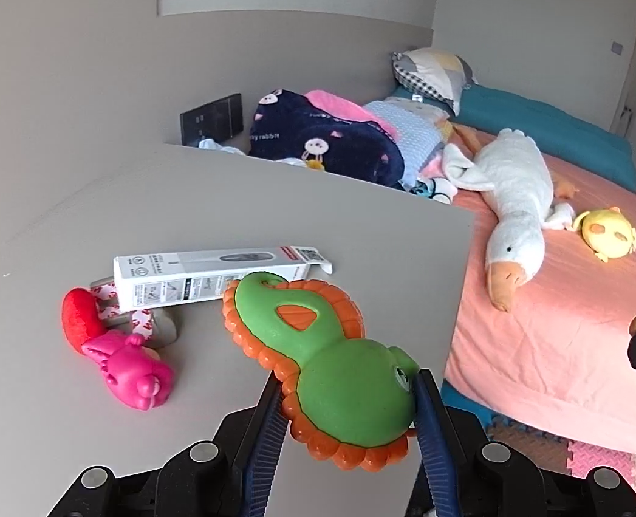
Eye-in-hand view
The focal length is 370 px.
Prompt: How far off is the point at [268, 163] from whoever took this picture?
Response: The point at [268, 163] sits about 503 millimeters away.

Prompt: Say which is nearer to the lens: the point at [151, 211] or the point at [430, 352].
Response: The point at [430, 352], it seems.

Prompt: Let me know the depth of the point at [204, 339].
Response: It's about 257 millimeters away.

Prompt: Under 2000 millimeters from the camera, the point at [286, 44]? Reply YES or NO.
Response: YES.

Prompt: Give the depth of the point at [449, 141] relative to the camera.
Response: It's 1477 millimeters away.

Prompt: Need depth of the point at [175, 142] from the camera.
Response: The depth is 599 millimeters.

